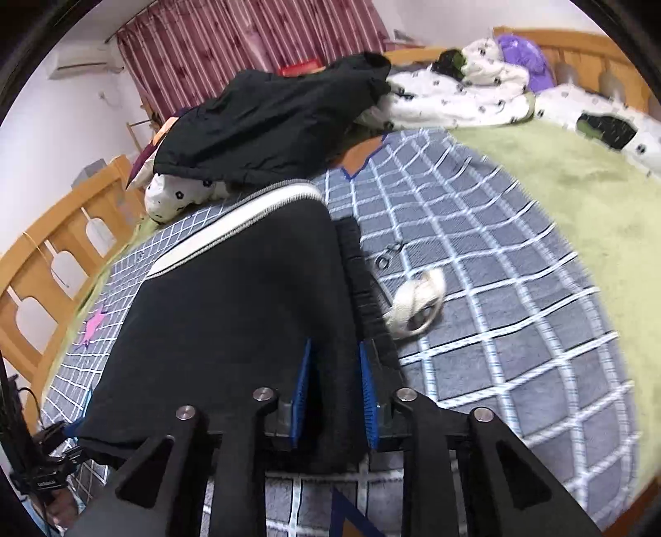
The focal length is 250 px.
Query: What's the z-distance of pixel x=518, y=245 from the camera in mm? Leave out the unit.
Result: 181
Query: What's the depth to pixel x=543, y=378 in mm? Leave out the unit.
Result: 102
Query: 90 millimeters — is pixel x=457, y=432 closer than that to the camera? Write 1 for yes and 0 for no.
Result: 1
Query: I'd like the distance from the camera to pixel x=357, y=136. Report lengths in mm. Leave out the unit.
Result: 535
